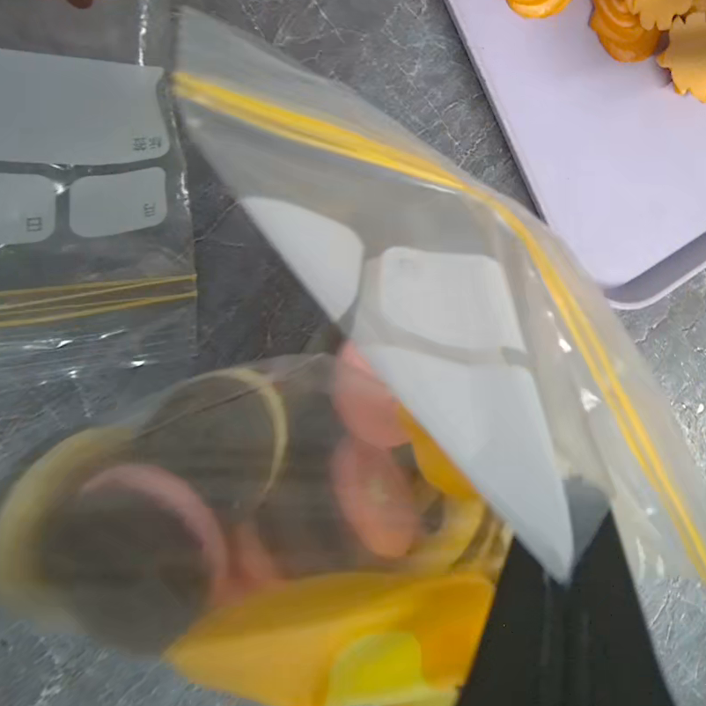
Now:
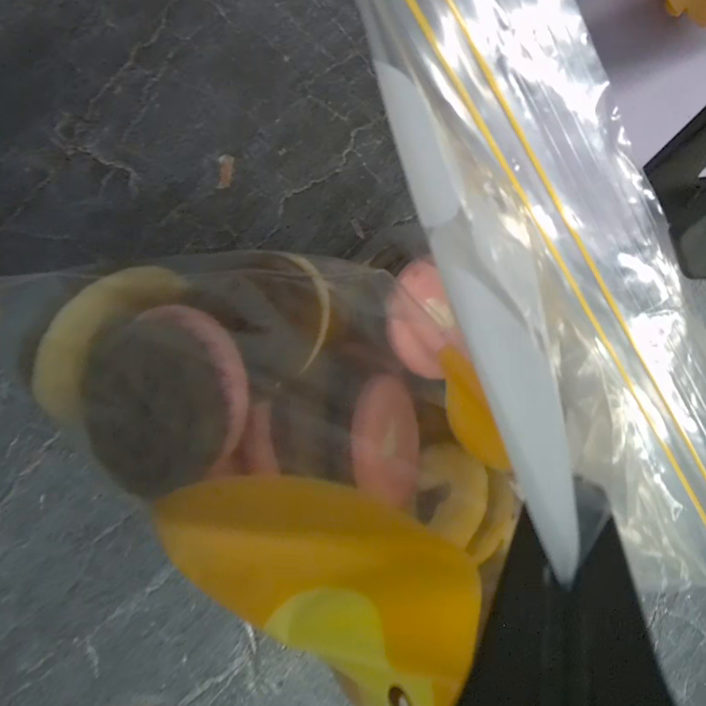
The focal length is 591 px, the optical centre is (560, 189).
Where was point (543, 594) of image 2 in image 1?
on the gripper
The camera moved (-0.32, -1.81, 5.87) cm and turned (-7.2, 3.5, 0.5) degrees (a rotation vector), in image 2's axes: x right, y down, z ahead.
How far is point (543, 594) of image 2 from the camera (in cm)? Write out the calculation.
Match in image 1: it moves with the camera, so can't triangulate
Depth ≈ 7.1 cm
